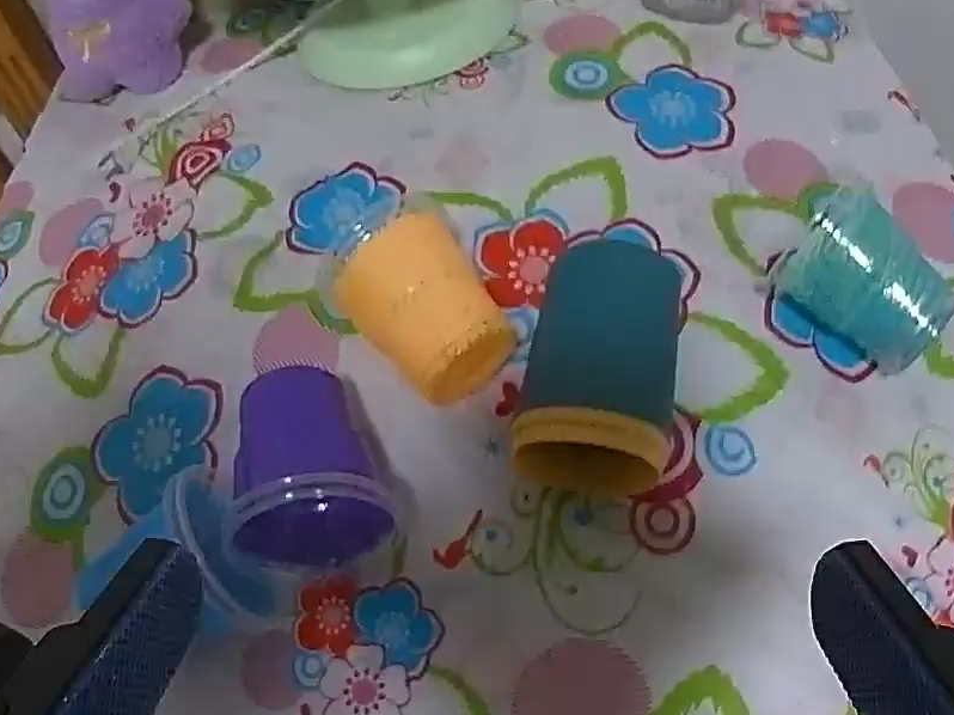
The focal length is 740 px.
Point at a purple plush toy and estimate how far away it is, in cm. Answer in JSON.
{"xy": [115, 7], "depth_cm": 48.6}
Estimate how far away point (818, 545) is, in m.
0.301
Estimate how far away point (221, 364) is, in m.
0.392
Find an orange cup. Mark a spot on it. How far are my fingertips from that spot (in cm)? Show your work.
Where the fingertips would meet: at (510, 540), depth ~ 12.9 cm
Orange cup: at (414, 293), depth ~ 32.9 cm
Forward = object depth - fingertip depth = 32.9 - 12.9 = 20.0 cm
Right of the fingertips ~ -4.1 cm
Down from the fingertips ~ -5.6 cm
Total distance = sqrt(forward**2 + right**2 + down**2) = sqrt(20.0**2 + (-4.1)**2 + (-5.6)**2) = 21.2 cm
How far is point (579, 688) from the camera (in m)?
0.283
